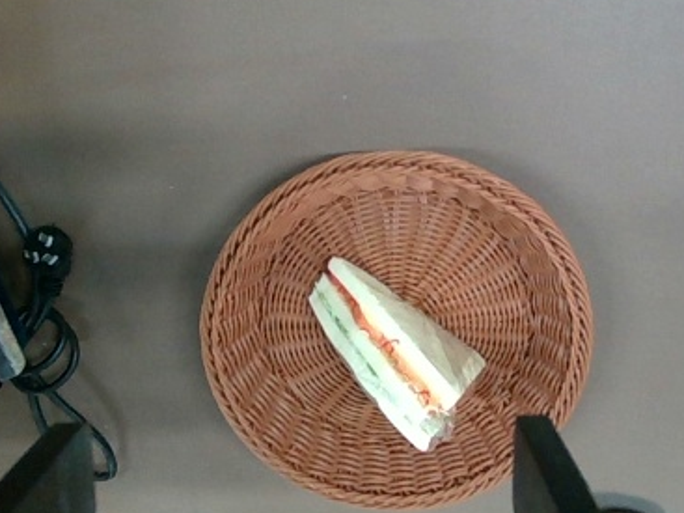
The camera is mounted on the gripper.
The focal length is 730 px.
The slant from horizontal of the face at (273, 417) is 57°.
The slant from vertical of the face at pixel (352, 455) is 36°.
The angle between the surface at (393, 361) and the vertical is 48°.
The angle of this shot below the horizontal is 70°.
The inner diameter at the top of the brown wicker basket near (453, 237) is 27 centimeters.
